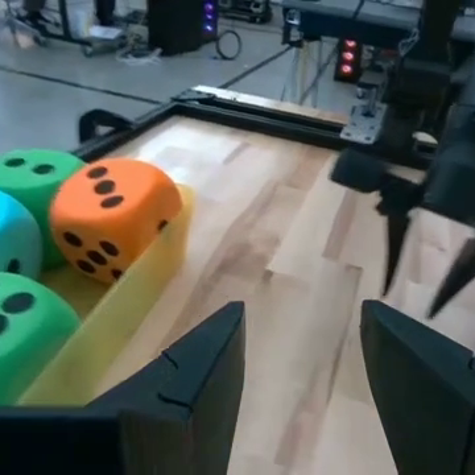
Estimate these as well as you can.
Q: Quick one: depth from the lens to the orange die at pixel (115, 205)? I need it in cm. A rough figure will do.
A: Somewhere near 32 centimetres.
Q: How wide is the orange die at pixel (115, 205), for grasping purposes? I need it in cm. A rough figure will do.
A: I'd put it at 10 centimetres.
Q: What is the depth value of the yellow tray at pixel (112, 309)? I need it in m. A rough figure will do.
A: It's about 0.28 metres away.
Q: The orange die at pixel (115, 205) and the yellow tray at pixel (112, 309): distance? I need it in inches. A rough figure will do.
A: I'd say 3 inches.
